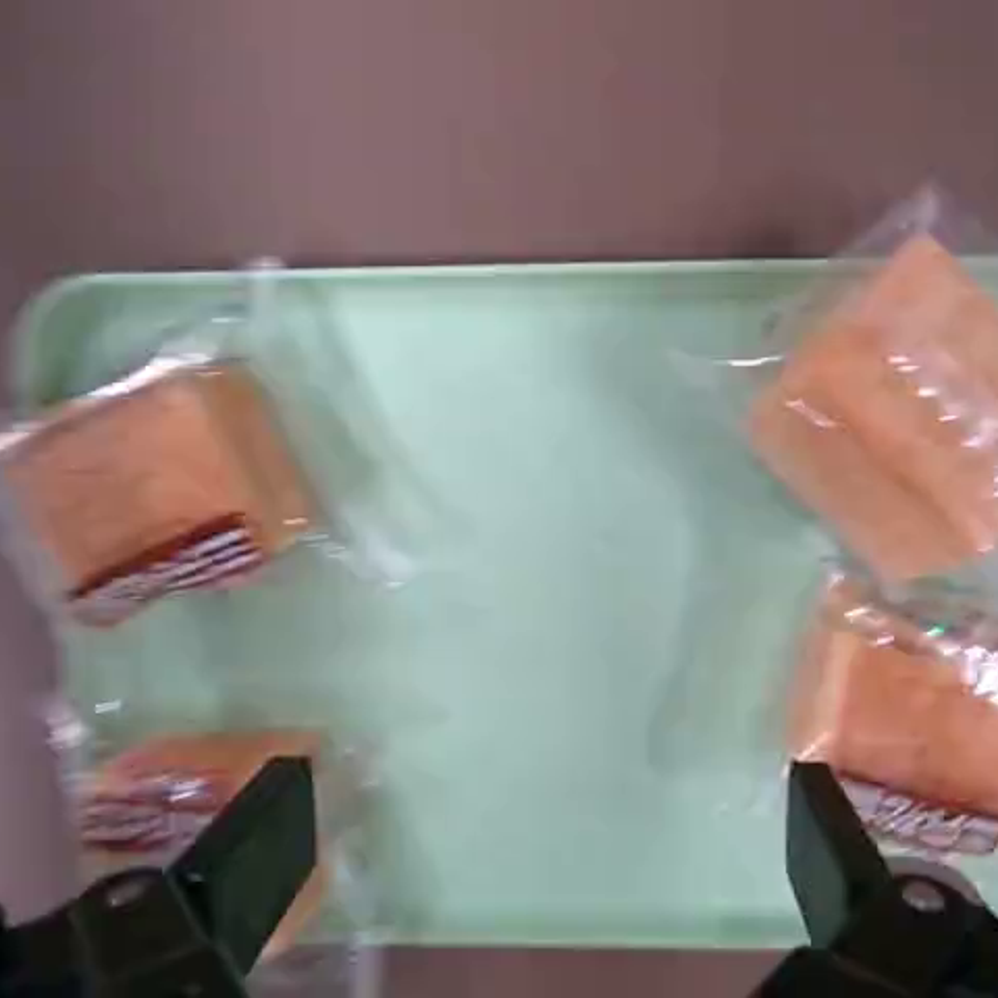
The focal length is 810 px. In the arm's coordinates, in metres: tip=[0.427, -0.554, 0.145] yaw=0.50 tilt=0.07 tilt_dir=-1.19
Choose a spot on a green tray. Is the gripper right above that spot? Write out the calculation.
Green tray: pixel (616, 545)
Spot straight below the gripper: (585, 572)
Error right in the image ≈ 0.011 m
Error up in the image ≈ 0.010 m
Image right, in the arm's axes = (cos(yaw), sin(yaw)) = (cos(0.50), sin(0.50)) = (0.878, 0.479)
Image up, in the arm's axes = (-sin(yaw), cos(yaw)) = (-0.479, 0.878)
Move = error right * image right + error up * image up = 0.011 * (0.878, 0.479) + 0.010 * (-0.479, 0.878) = (0.005, 0.014) m
Target = tip + move = (0.427, -0.554) + (0.005, 0.014) = (0.432, -0.540) m
Length of the move = sqrt(0.005^2 + 0.014^2) = 0.015 m
Lined up (within 0.02 m)? 0.015 < 0.02, so yes
